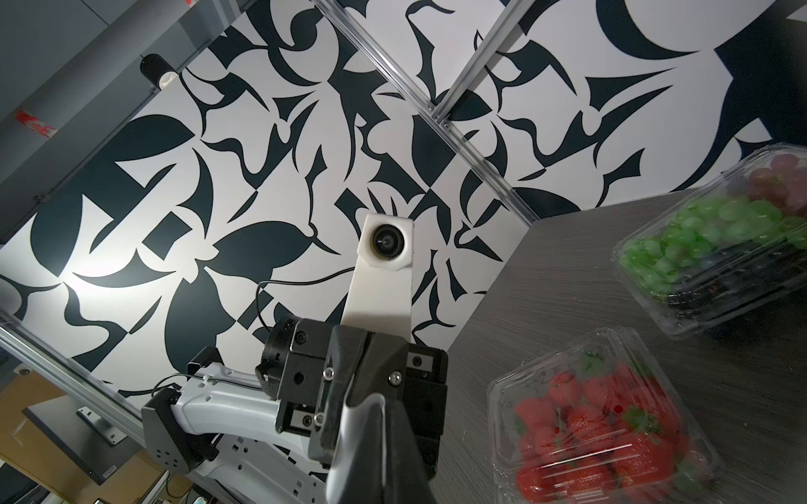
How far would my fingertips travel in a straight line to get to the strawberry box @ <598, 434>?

roughly 0.310 meters

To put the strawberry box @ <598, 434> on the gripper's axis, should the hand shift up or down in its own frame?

down

